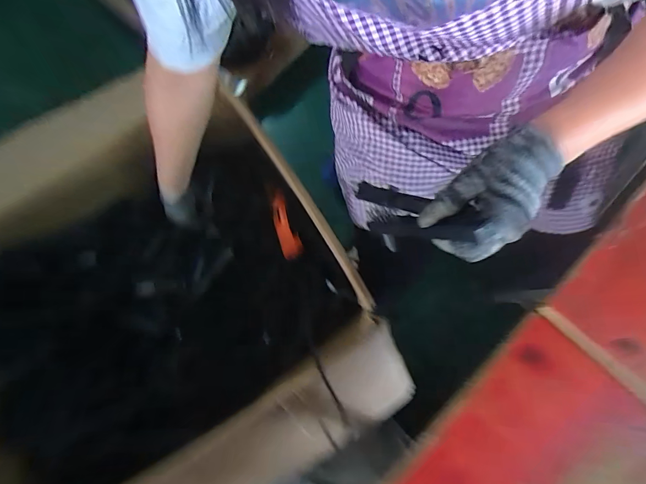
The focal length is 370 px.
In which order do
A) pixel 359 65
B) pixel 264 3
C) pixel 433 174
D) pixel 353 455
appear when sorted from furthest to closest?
pixel 264 3, pixel 353 455, pixel 433 174, pixel 359 65

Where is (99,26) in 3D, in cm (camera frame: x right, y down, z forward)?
(-74.2, -71.7, 121.7)

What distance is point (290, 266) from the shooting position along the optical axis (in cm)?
78.0

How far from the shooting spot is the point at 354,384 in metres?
0.625

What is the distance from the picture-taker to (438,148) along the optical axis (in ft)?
1.678

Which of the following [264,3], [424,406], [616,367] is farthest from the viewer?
[264,3]

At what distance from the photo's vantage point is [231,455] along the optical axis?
576 mm

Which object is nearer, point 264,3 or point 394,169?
point 394,169

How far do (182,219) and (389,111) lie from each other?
0.384 m

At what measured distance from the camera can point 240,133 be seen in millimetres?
756

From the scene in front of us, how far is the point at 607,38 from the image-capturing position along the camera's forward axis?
0.406m

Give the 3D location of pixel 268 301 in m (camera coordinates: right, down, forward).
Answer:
(-0.119, 0.131, 0.805)

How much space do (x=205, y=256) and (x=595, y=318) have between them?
0.681 meters

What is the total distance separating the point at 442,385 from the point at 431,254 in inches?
15.18

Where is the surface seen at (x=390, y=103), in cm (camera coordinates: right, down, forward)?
(9.0, -18.4, 48.7)

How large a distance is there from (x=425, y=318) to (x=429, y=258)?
18.7 cm

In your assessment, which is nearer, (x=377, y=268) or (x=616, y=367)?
(x=616, y=367)

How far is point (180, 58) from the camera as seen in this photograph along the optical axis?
1.275 ft

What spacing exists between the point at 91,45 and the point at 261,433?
1.277m

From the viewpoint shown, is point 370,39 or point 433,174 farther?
point 433,174

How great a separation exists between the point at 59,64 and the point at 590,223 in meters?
1.383

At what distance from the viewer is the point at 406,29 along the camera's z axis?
1.022 feet

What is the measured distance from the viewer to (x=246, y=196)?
83.4cm
